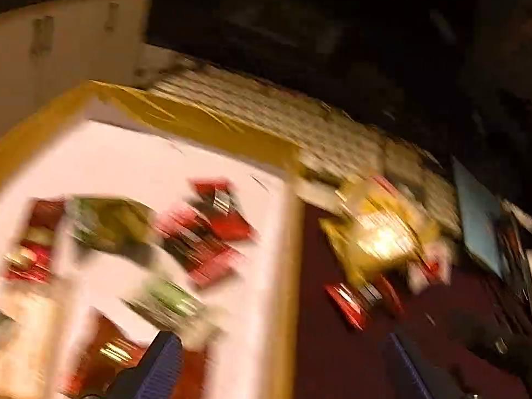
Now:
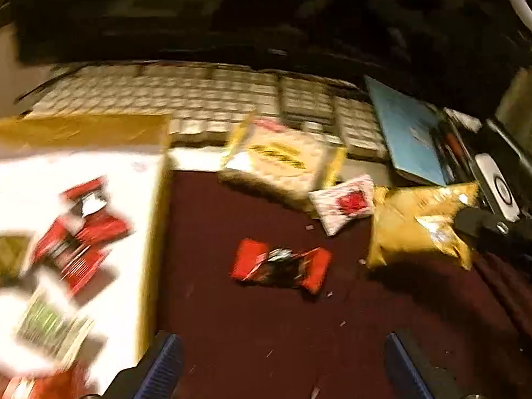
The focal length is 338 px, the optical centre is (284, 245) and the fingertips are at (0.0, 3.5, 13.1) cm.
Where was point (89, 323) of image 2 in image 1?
[217, 315]
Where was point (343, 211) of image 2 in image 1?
[425, 275]
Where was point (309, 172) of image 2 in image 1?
[407, 235]
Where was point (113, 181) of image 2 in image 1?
[240, 188]
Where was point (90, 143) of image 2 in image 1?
[217, 143]
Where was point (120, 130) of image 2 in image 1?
[251, 142]
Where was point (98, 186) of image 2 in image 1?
[225, 187]
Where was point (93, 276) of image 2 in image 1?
[217, 272]
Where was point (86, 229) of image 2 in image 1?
[214, 225]
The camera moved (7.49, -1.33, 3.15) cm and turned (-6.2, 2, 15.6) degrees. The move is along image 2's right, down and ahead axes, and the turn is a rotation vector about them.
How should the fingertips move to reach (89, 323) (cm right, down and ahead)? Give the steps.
Same point in image 1: (217, 315)
Lens distortion: too large to triangulate
Depth ≈ 16.3 cm
Right of the camera ≈ -10.9 cm
Down from the camera ≈ 4.4 cm
Offset = (right, down, depth) - fingertips = (-10.9, 4.4, 16.3) - (0.0, 3.5, 13.1) = (-10.9, 0.9, 3.2) cm
If I closed now, would that point be between the fingertips? no
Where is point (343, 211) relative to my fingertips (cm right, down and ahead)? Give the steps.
Same point in image 1: (425, 275)
Lens distortion: too large to triangulate
Depth ≈ 27.1 cm
Right of the camera = (x - centre x) * depth / focal length = (343 - 284) * 27.1 / 338 = 4.7 cm
Down from the camera = (y - centre y) * depth / focal length = (211 - 245) * 27.1 / 338 = -2.7 cm
Offset = (right, down, depth) - fingertips = (4.7, -2.7, 27.1) - (0.0, 3.5, 13.1) = (4.7, -6.2, 14.0) cm
If I closed now, would that point be between the fingertips? no
